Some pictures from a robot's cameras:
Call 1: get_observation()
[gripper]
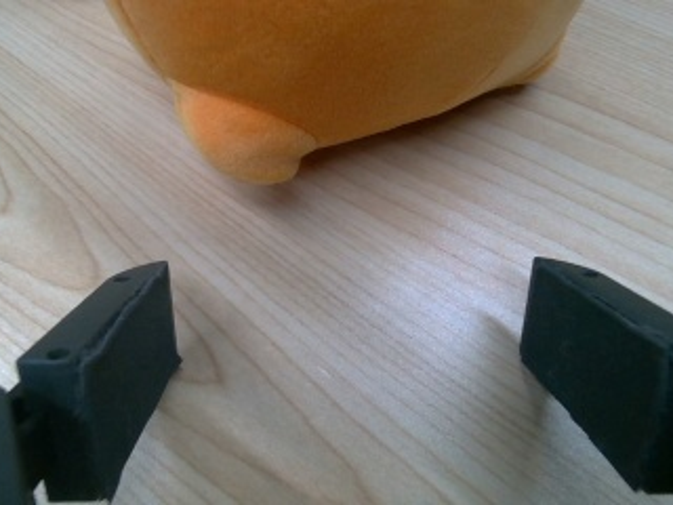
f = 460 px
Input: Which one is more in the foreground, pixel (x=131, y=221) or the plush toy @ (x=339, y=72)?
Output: the plush toy @ (x=339, y=72)
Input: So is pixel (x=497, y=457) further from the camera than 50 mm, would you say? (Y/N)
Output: Y
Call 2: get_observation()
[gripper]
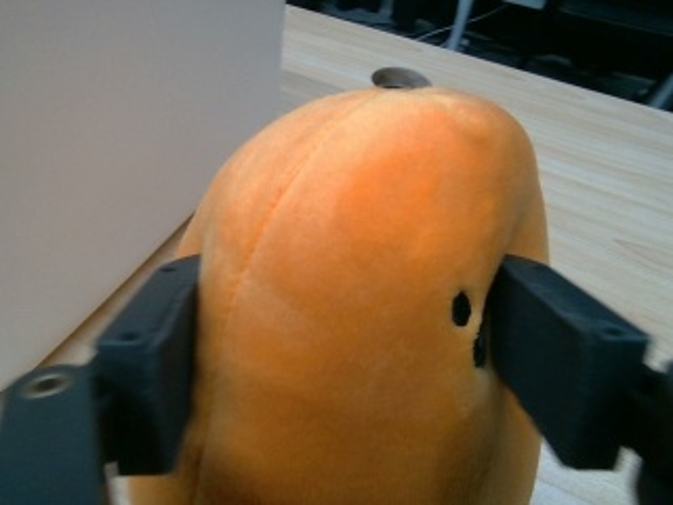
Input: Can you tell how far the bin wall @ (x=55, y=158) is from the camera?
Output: 139 mm
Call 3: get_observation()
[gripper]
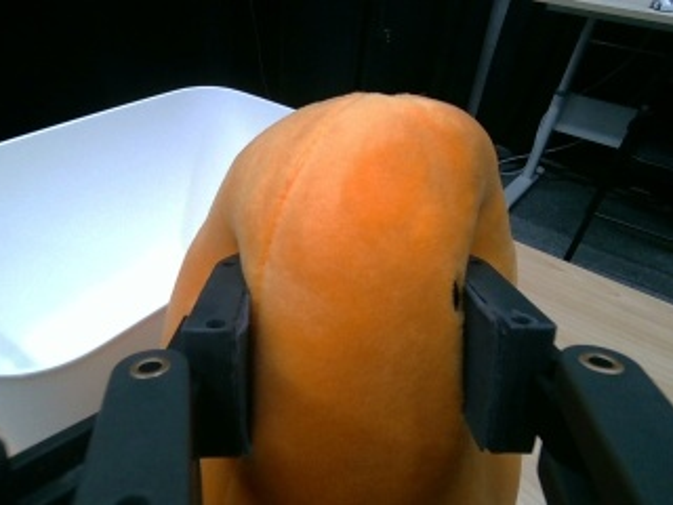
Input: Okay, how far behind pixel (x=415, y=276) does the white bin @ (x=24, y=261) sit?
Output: 216 mm
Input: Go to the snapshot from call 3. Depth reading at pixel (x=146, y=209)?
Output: 367 mm
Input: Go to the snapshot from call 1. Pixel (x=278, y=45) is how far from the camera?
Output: 80 mm
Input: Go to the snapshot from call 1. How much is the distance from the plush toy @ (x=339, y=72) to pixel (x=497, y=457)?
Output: 85 mm
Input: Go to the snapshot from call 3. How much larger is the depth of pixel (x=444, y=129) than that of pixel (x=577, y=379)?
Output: 24 mm
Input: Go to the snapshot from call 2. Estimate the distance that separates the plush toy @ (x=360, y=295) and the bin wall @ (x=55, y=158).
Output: 120 mm
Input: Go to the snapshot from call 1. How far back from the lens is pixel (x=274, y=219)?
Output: 122 mm
